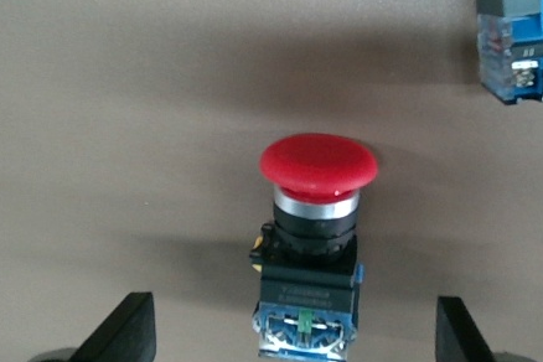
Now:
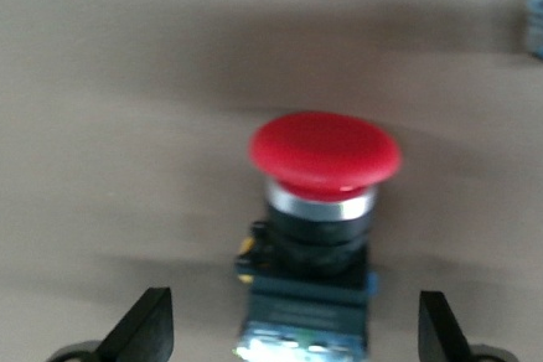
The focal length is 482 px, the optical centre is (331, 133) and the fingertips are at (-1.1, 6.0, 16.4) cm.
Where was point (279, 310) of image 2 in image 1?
[284, 293]
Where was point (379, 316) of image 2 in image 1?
[366, 289]
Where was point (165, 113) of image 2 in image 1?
[175, 118]
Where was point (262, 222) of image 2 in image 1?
[269, 224]
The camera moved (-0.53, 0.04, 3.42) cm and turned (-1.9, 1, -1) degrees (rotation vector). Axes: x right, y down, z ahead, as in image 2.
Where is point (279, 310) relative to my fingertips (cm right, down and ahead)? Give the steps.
Same point in image 1: (284, 293)
Lens distortion: small
Without the rotation = (284, 293) rotated by (1.9, -1, 1) degrees = (273, 275)
Disparity in y = 275 - 310 = -35 px
Pixels from centre = 275 - 133 = 142 px
Depth = (focal length · move down - pixels from centre · move ahead) / disparity = (482 · 0.04 - 142 · 3.42) / (-35) = (19.28 - 485.64) / (-35) = -466.36 / (-35) = 13.3 cm
Right of the camera = (x - centre x) · depth / focal length = (279 - 331) · 13.3 / 482 = -1.4 cm
Down from the camera = (y - centre y) · depth / focal length = (310 - 133) · 13.3 / 482 = 4.9 cm
Offset = (right, down, depth) - fingertips = (-1.4, 4.9, 13.3) - (-1.1, 6.0, 16.4) = (-0.3, -1.1, -3.1) cm
Would closing now pinch that exact spot? maybe
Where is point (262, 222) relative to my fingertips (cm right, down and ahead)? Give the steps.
Same point in image 1: (269, 224)
Lens distortion: small
Without the rotation = (269, 224) rotated by (1.9, -1, 1) degrees = (259, 207)
Disparity in y = 207 - 222 = -15 px
Pixels from centre = 207 - 133 = 74 px
Depth = (focal length · move down - pixels from centre · move ahead) / disparity = (482 · 0.04 - 74 · 3.42) / (-15) = (19.28 - 253.08) / (-15) = -233.8 / (-15) = 15.6 cm
Right of the camera = (x - centre x) · depth / focal length = (262 - 331) · 15.6 / 482 = -2.2 cm
Down from the camera = (y - centre y) · depth / focal length = (222 - 133) · 15.6 / 482 = 2.9 cm
Offset = (right, down, depth) - fingertips = (-2.2, 2.9, 15.6) - (-1.1, 6.0, 16.4) = (-1.1, -3.1, -0.8) cm
Would closing now pinch that exact spot? no
